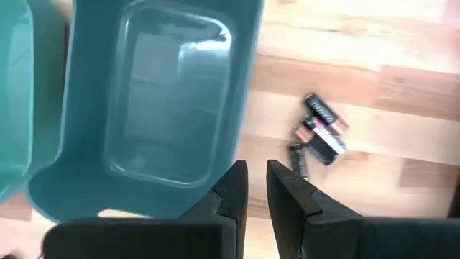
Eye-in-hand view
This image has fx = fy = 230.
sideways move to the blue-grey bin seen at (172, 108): left by 6.8 cm
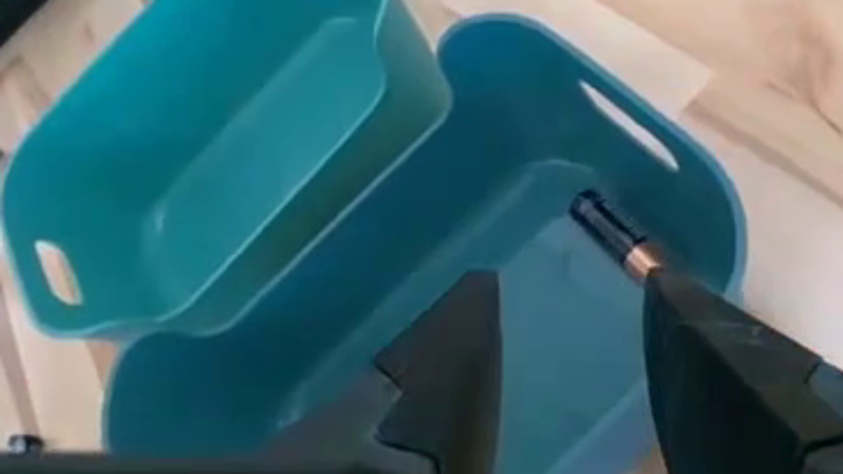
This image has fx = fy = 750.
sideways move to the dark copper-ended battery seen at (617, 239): right by 3.6 cm
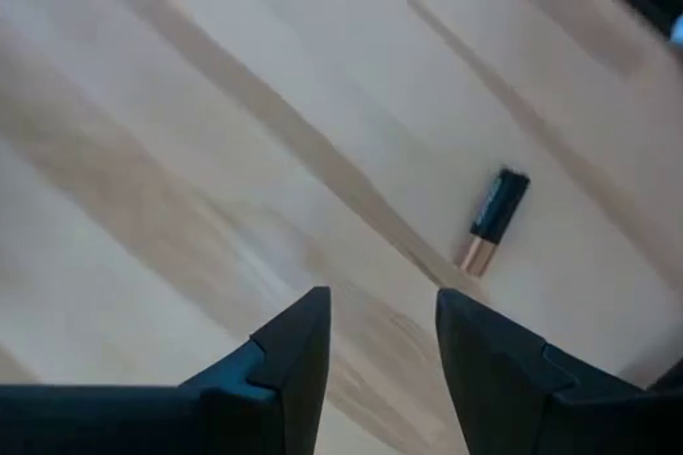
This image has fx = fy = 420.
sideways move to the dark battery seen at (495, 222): right by 5.5 cm
